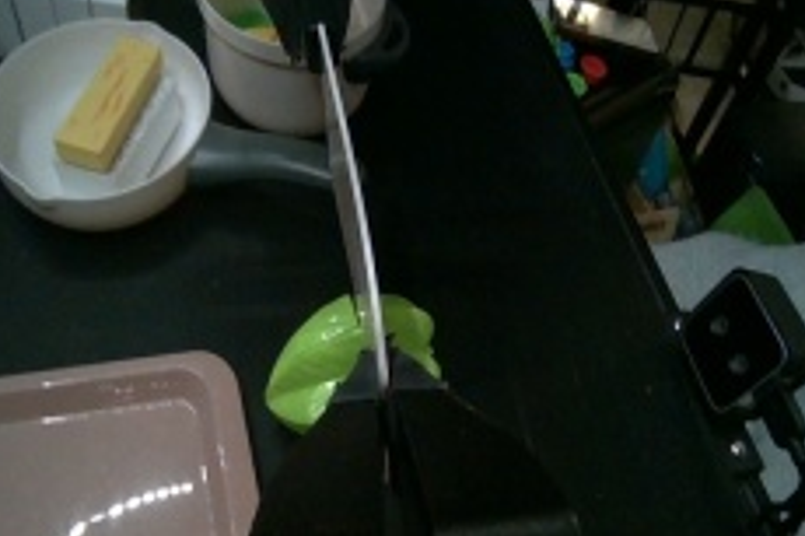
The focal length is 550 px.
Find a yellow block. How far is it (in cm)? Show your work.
Position in the image: (110, 103)
Opposite edges: (74, 166), (145, 42)
Size in pixels = √((145 − 74)² + (166 − 42)²) = 143 px
Physical size ≈ 7.4 cm
Distance = focal length × physical size ÷ size in pixels = 550 × 7.4 ÷ 143 = 28.5 cm
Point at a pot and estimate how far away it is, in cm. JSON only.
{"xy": [278, 68], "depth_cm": 30.5}
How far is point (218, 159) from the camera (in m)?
0.29
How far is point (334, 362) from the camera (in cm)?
22.6
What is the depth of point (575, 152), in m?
0.37
